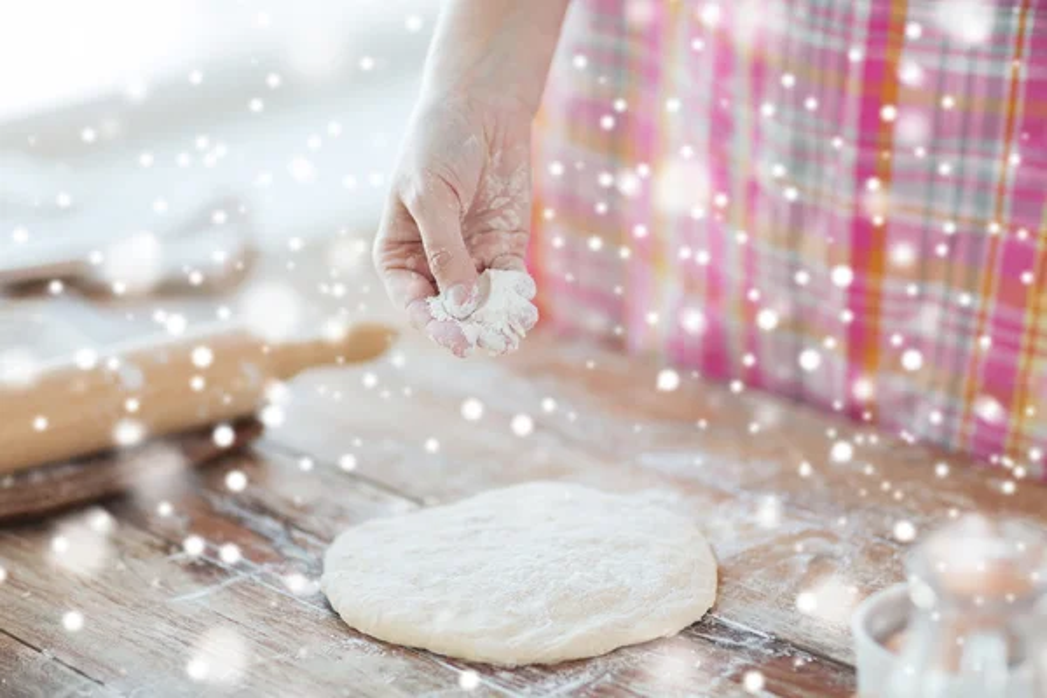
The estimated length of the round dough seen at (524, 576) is 185mm.
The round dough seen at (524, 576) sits 942mm from the camera.
